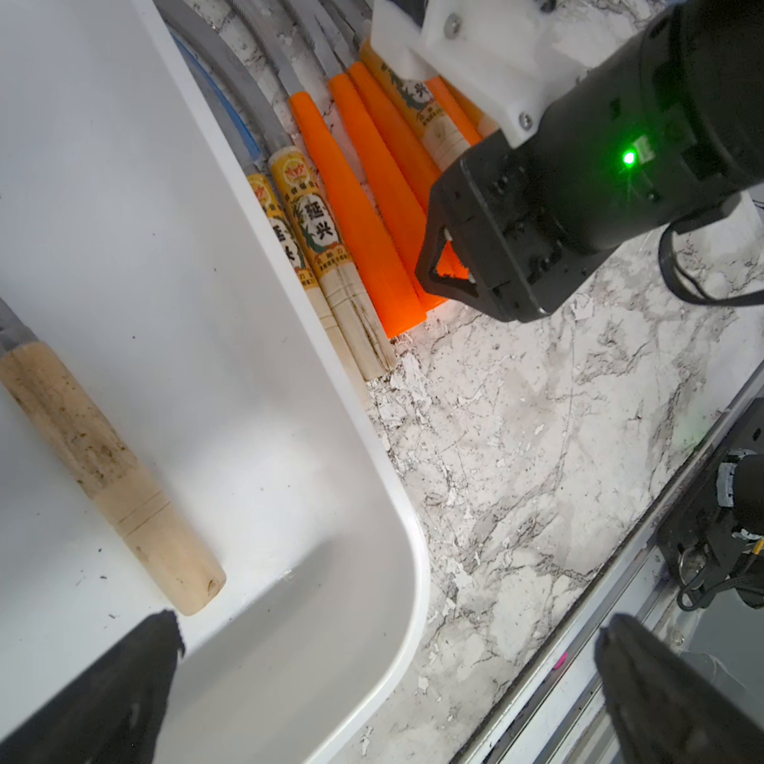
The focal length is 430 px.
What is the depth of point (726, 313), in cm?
41.6
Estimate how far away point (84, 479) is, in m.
0.181
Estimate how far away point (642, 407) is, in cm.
35.4
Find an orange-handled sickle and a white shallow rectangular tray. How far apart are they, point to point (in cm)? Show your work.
Orange-handled sickle: at (372, 247), depth ≈ 25.4 cm
White shallow rectangular tray: at (20, 123), depth ≈ 20.3 cm
Difference in the image plane ≈ 17.1 cm
Depth difference = 25.4 - 20.3 = 5.1 cm
Distance = √(difference in the image plane² + depth difference²) = √(17.1² + 5.1²) = 17.8 cm
